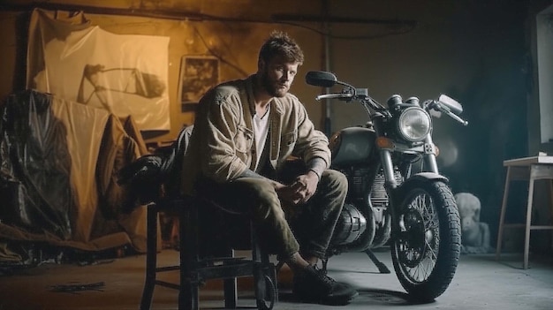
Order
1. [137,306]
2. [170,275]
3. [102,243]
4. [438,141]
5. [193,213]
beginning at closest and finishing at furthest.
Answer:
[193,213] < [137,306] < [170,275] < [102,243] < [438,141]

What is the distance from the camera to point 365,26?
20.4ft

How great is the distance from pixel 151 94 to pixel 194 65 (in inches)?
20.9

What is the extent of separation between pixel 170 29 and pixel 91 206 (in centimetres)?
199

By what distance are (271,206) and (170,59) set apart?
13.2 feet

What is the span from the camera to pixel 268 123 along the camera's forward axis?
2.81 meters

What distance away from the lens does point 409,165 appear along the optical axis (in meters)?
3.34

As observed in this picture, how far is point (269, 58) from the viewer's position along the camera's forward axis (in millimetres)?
2662

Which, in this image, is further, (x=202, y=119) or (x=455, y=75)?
(x=455, y=75)

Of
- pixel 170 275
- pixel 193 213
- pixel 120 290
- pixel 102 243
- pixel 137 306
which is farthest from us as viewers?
pixel 102 243

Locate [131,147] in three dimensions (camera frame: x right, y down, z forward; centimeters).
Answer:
(-130, -6, 534)

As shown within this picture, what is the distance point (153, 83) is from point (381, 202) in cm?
326

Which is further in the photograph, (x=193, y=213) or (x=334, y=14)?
(x=334, y=14)

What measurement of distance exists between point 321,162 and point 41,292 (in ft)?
5.72

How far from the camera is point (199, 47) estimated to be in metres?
6.05

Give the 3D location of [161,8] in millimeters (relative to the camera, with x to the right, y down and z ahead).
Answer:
(-1166, -1483, 6027)

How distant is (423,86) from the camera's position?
617cm

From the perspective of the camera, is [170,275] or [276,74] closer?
[276,74]

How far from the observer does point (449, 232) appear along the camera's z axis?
107 inches

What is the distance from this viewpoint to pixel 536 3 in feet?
17.5

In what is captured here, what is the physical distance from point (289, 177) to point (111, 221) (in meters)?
2.78

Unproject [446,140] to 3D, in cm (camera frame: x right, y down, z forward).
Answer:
(172, -14, 603)

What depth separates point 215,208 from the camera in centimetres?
261
